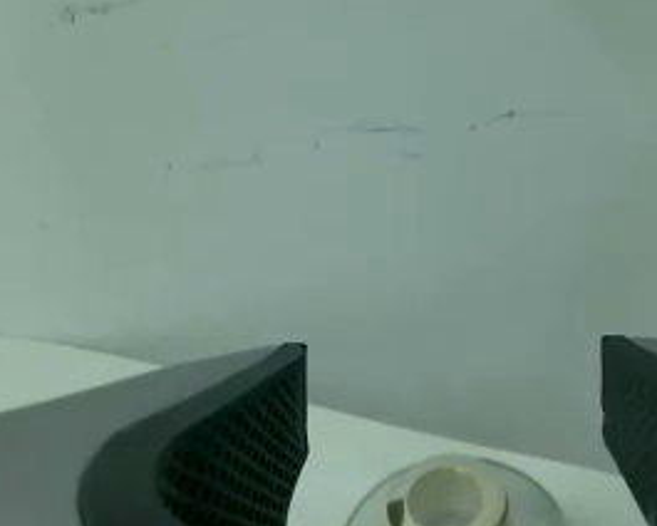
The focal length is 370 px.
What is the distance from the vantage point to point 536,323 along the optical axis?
32.4 centimetres

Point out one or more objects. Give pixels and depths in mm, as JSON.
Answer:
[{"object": "table", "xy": [350, 467], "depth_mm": 258}]

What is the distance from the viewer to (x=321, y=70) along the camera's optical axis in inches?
10.63

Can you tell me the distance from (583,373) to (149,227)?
0.44 m

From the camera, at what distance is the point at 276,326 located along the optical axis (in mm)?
353

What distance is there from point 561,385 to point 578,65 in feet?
1.07

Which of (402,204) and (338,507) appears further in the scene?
(402,204)

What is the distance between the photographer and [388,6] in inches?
9.59

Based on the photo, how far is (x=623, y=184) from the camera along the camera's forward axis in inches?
10.41

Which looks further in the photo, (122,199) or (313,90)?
(122,199)

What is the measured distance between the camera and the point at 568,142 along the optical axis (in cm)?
25.9

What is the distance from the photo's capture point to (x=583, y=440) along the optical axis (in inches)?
14.69

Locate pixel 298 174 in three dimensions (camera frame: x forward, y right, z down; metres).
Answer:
(0.302, -0.025, -0.068)

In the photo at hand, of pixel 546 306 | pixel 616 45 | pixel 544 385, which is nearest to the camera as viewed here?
pixel 616 45

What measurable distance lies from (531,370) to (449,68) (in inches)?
11.92

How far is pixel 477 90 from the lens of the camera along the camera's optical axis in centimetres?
25.6

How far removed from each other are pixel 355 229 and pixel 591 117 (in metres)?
0.23

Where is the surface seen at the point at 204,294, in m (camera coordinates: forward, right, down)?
(0.351, -0.109, 0.029)
